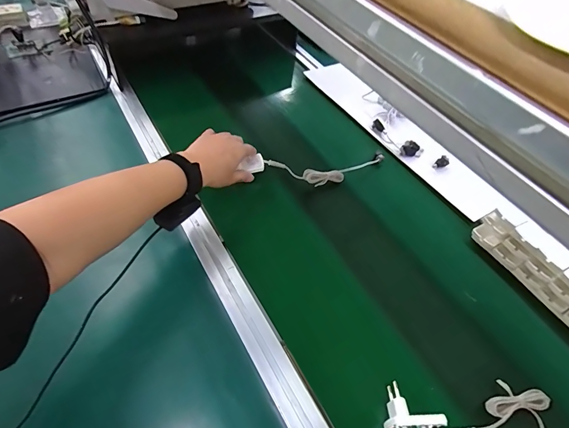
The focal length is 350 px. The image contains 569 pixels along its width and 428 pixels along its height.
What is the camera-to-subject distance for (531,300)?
572 millimetres

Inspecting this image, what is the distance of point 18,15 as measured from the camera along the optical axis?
90.7cm

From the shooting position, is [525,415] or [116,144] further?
[116,144]

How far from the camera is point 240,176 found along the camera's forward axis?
1.913ft

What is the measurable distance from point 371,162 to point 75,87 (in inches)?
24.52

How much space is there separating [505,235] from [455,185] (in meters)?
0.15

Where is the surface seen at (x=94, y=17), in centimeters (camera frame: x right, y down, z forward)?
(-37.7, -38.9, 69.5)

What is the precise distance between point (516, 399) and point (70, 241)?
519 millimetres

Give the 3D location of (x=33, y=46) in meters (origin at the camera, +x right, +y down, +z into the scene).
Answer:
(-0.583, -0.388, 0.808)

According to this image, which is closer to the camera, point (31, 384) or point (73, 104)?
point (31, 384)

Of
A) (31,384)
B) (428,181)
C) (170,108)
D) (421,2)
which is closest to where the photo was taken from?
(421,2)

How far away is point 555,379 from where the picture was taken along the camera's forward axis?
1.736ft

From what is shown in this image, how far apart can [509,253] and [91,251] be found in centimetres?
56.8

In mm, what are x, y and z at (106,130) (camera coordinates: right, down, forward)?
(-354, -164, 692)

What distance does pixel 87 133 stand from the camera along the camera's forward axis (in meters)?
0.69

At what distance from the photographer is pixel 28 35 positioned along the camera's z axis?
2.856ft

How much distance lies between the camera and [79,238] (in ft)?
1.08

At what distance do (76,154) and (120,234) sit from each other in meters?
0.41

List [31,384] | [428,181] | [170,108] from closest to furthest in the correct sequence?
[31,384]
[428,181]
[170,108]

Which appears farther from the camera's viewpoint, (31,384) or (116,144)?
(116,144)

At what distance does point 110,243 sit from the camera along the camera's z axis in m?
0.37

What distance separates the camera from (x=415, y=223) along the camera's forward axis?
0.65 metres

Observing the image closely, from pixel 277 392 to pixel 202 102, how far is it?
2.316ft
